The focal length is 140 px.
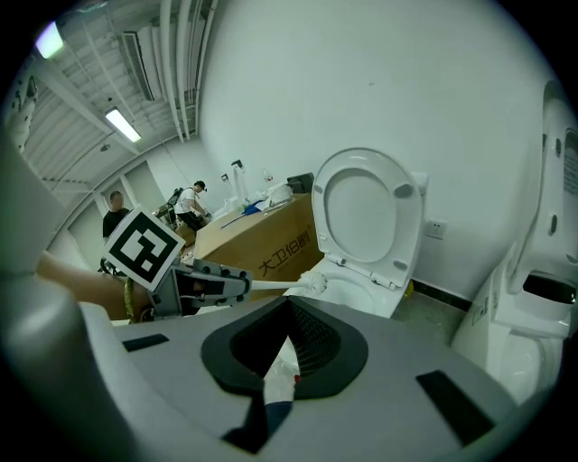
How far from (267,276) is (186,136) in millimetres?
4215

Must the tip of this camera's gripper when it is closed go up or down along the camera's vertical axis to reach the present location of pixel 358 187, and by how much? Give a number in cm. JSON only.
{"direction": "up", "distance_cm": 17.3}

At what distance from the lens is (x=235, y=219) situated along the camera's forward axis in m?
0.83

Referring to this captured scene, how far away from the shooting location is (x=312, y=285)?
0.37 m

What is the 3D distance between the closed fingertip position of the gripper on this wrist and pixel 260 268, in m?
0.58

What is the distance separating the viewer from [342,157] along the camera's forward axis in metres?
0.34

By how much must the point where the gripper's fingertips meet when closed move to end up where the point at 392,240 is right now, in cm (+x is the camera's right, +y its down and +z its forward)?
(27.7, -2.7, 19.8)

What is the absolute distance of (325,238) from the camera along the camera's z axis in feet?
1.77

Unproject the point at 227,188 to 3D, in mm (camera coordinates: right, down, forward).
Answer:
(-1440, -996, 2995)

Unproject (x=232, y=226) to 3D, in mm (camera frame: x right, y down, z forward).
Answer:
(-300, -18, 708)

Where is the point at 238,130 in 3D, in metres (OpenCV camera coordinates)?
(-0.522, -1.059, 1.214)

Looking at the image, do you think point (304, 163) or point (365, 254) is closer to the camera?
point (365, 254)

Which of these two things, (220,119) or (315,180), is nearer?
(315,180)

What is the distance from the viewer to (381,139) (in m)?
0.42

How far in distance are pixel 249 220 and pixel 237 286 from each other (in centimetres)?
53.6

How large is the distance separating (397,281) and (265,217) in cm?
56.7

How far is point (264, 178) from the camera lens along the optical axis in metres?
1.11

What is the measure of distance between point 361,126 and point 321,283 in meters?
0.62

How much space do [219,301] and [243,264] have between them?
17.38 inches

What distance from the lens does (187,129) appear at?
7.735ft

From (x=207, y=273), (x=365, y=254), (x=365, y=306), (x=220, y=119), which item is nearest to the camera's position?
(x=207, y=273)

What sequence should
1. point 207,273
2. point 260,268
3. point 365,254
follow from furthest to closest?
point 260,268 → point 365,254 → point 207,273

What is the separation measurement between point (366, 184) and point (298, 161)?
0.63 metres

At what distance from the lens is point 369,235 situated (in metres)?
0.37

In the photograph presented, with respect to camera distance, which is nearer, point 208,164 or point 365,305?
point 365,305

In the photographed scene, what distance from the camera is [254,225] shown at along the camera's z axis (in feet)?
1.98

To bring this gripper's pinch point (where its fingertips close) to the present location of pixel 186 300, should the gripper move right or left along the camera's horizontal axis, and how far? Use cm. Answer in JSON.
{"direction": "left", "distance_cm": 12.7}
